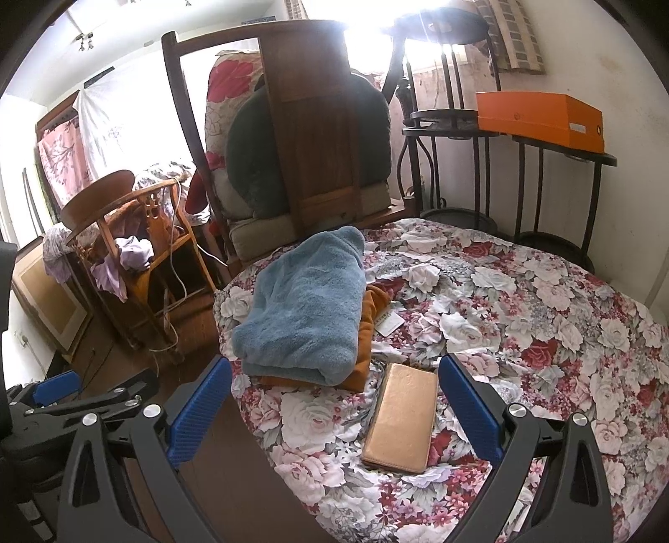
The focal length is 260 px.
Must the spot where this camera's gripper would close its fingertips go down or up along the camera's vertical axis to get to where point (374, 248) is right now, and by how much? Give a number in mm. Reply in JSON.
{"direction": "up", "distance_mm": 122}

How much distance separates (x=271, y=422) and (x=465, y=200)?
1257 millimetres

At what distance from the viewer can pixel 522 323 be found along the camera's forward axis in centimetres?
38.9

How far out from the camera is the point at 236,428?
0.693 m

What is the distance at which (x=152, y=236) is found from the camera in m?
0.796

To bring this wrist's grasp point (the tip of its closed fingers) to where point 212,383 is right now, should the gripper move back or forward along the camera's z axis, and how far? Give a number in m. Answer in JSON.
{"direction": "back", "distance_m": 0.035}

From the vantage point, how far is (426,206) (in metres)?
1.214

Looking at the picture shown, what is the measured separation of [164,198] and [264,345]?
96.5cm

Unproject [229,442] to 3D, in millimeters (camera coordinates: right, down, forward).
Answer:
(-338, 498, 650)

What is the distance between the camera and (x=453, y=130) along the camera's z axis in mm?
666

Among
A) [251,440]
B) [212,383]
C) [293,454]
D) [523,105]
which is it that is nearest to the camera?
[212,383]

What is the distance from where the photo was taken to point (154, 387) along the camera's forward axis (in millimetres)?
131

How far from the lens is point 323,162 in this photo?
0.558m

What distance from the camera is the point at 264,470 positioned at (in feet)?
1.873

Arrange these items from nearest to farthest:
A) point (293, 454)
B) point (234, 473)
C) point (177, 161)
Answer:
point (293, 454)
point (234, 473)
point (177, 161)

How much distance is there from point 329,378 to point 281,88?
53.3 cm

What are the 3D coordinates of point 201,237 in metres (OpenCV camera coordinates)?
(-0.694, -0.241, 1.180)

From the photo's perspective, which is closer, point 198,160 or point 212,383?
point 212,383

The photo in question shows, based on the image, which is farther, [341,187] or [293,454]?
[341,187]

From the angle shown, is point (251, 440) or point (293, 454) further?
point (251, 440)

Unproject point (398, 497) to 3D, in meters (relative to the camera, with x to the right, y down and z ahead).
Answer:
(0.069, 0.238, 0.208)

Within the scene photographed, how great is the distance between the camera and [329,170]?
0.578 metres

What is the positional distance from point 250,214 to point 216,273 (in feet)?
2.701

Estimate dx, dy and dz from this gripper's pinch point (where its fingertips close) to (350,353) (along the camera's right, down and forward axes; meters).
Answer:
(0.016, 0.049, 0.179)

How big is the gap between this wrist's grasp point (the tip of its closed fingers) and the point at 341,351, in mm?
180

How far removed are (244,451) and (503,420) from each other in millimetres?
797

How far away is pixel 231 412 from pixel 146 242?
2.267ft
